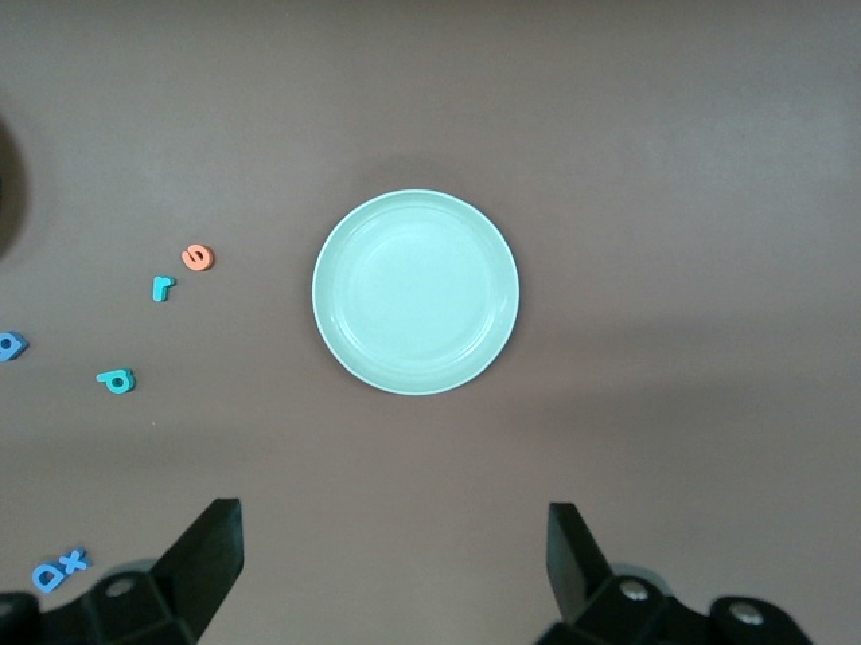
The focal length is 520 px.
gripper tip distance to the green plate at pixel (415, 290): 0.370 meters.
